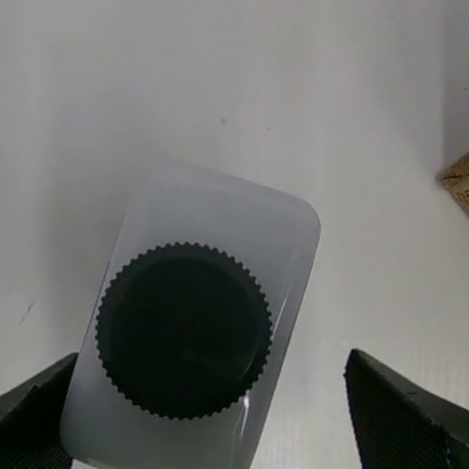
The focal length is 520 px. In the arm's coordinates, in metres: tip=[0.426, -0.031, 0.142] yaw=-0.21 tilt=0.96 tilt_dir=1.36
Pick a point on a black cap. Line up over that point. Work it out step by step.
Black cap: pixel (183, 329)
Where the gripper would land: (215, 363)
Error right in the image ~ -0.005 m
Error up in the image ~ 0.009 m
Image right, in the arm's axes = (cos(yaw), sin(yaw)) = (cos(-0.21), sin(-0.21)) = (0.978, -0.208)
Image up, in the arm's axes = (-sin(yaw), cos(yaw)) = (0.208, 0.978)
Move = error right * image right + error up * image up = -0.005 * (0.978, -0.208) + 0.009 * (0.208, 0.978) = (-0.003, 0.010) m
Target = tip + move = (0.426, -0.031) + (-0.003, 0.010) = (0.423, -0.021) m
Distance to move = sqrt((-0.003)**2 + 0.010**2) = 0.010 m
Lined up before the move (within 0.02 m)? 0.010 < 0.02, so yes
